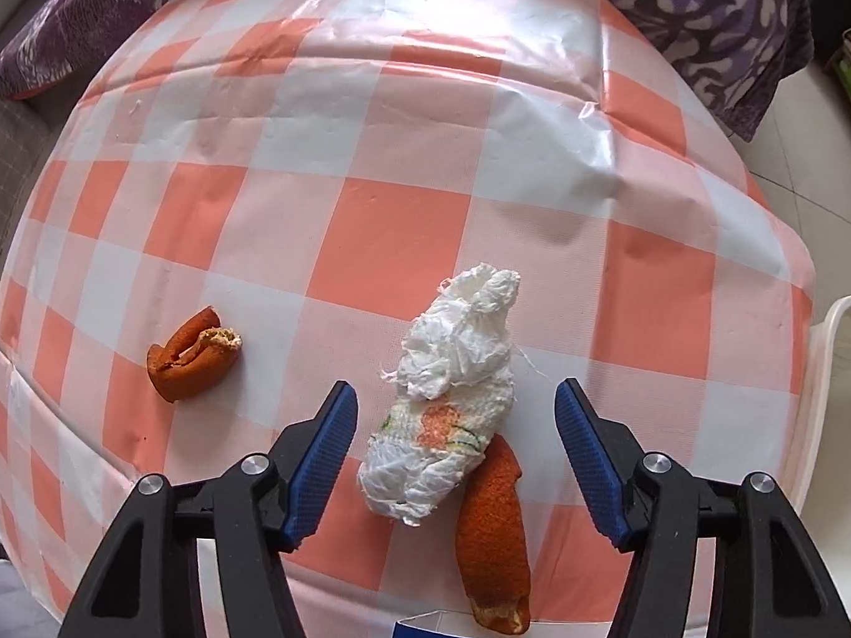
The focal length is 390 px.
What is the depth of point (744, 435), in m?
0.125
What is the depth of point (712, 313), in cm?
13.8
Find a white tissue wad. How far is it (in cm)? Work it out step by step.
Pixel: (455, 387)
Edge pixels: (397, 366), (501, 422)
Size in the image = sqrt((501 - 397)^2 + (422 - 366)^2) = 118 px
Physical size: about 3.7 cm
Depth = focal length * physical size / size in the image = 390 * 3.7 / 118 = 12.2 cm
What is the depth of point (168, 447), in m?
0.133
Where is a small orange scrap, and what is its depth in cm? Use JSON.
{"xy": [493, 565], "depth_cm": 10.2}
